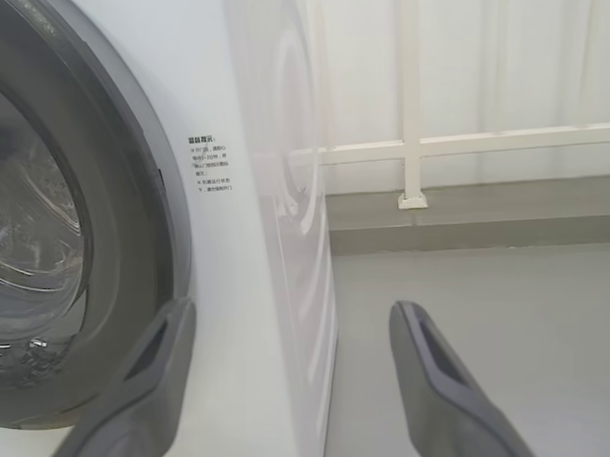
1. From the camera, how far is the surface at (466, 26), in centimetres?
Its depth is about 108.1 centimetres.
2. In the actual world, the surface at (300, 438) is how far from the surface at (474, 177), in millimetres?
About 947 millimetres.
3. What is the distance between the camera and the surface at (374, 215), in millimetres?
Estimated at 1178 millimetres.
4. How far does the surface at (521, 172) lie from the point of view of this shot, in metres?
I'd estimate 1.252 metres.
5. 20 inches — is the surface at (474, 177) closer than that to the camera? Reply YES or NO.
NO.
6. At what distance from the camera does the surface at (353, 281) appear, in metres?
Roughly 1.054 metres from the viewpoint.
